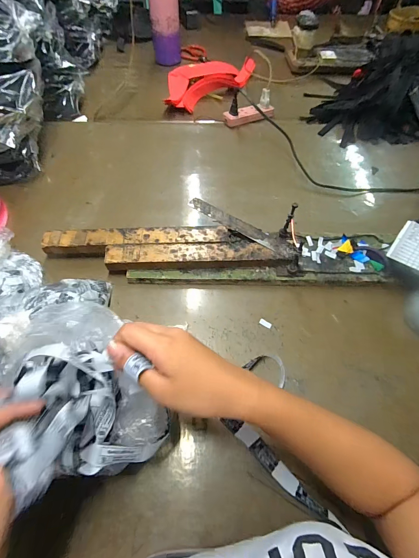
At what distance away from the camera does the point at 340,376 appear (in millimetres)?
432

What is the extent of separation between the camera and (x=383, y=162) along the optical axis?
70.8 centimetres

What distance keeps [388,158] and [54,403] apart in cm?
84.8

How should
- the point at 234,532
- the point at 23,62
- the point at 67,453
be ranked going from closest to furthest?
the point at 67,453, the point at 234,532, the point at 23,62

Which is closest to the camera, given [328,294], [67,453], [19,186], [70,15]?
[67,453]

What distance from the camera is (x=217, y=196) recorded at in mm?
614

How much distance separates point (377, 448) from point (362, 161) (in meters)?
0.65

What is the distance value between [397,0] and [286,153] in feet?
5.67

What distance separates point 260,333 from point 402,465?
0.777ft

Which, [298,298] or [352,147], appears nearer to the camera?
[298,298]

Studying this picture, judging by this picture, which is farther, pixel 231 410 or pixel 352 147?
pixel 352 147

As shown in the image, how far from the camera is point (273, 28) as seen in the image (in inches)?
47.39

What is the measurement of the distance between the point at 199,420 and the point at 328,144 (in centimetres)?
70.4

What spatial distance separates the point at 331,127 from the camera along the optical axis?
77.1 cm

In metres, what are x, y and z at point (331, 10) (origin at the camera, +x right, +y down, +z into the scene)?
(0.550, -1.217, 1.317)

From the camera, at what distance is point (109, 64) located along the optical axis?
3.500 ft

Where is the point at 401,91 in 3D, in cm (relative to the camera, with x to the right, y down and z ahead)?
(48.6, -47.5, 73.7)

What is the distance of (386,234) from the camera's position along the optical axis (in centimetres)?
55.1

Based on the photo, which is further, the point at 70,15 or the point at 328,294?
the point at 70,15

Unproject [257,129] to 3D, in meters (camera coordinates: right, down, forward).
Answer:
(0.125, -0.390, 0.757)

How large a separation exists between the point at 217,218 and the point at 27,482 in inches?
17.35

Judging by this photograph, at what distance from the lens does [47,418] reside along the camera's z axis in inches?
9.86

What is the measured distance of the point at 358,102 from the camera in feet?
2.50
